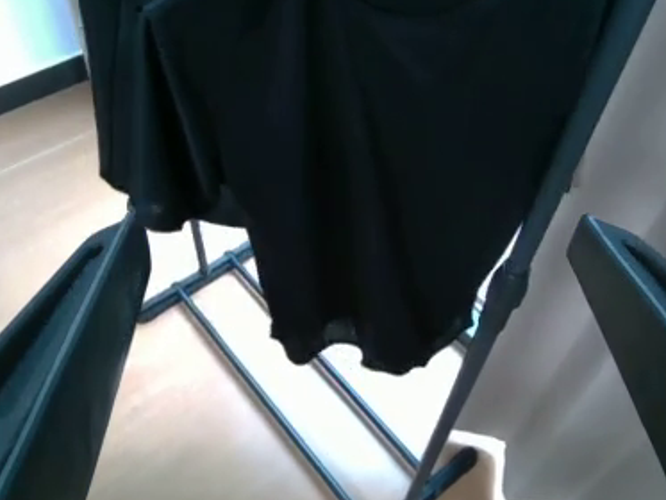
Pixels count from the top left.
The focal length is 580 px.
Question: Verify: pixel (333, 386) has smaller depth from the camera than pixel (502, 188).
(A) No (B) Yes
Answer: (A)

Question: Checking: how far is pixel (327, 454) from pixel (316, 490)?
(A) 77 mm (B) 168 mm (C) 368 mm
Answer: (A)

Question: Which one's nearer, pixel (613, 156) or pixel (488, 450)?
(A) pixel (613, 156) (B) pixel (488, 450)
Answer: (A)

